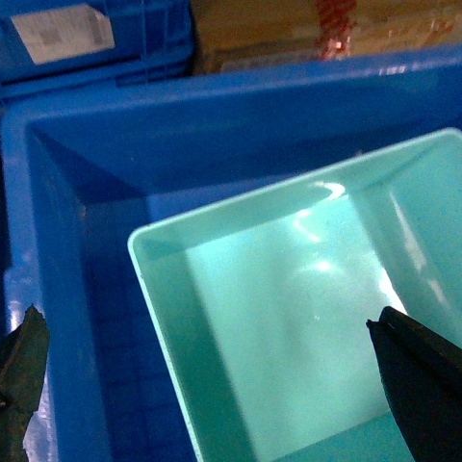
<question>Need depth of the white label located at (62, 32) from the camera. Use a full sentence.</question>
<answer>The white label located at (62, 32) lies at roughly 0.408 meters from the camera.</answer>
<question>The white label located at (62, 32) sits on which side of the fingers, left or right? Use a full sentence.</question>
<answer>To center on the white label located at (62, 32), the arm must translate left.</answer>
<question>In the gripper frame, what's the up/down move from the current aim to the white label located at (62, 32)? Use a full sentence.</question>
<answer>According to the wrist camera, the white label located at (62, 32) sits relative to the claw's center line at 0.051 meters up.</answer>
